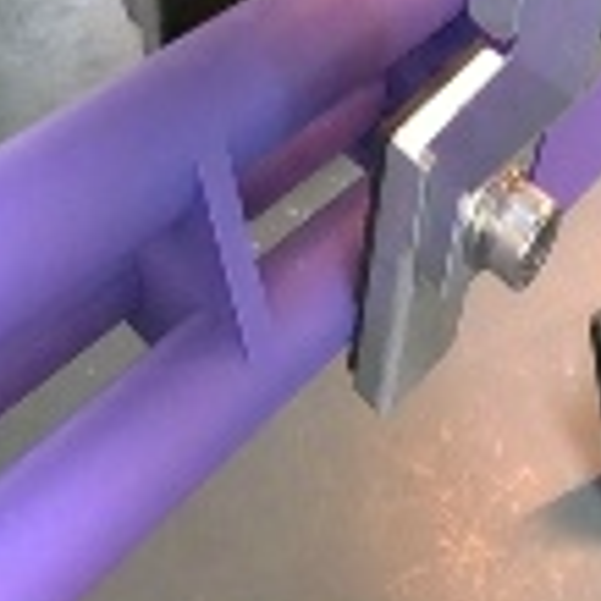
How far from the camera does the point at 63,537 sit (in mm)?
107

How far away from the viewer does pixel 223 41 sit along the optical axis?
12.7cm

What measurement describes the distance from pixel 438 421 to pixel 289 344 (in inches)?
5.62

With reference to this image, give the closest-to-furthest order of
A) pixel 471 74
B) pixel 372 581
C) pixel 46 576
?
pixel 46 576
pixel 471 74
pixel 372 581

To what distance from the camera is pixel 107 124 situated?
4.43 inches

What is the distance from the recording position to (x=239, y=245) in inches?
4.88

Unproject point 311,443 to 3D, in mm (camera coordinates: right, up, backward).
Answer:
(3, -33, -262)

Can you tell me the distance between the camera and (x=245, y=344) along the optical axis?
0.409ft

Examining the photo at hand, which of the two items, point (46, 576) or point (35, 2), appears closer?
point (46, 576)

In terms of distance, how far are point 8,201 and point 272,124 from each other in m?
0.04

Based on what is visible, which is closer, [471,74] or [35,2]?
[471,74]

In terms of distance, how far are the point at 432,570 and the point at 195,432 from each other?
135 mm

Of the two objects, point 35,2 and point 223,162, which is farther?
point 35,2

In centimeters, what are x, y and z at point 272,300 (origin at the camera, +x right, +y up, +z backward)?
(-0.4, 0.0, -13.2)

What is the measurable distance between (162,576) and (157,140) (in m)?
0.14

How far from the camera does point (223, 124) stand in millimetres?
124

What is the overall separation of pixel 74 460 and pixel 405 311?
5.1cm

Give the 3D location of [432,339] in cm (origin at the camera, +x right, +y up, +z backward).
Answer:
(2.1, -0.5, -14.2)

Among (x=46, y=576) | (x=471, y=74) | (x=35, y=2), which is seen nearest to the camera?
(x=46, y=576)

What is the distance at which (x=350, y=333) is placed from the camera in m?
0.14

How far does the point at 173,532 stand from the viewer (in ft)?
0.81

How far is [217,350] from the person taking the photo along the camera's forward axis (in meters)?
0.13
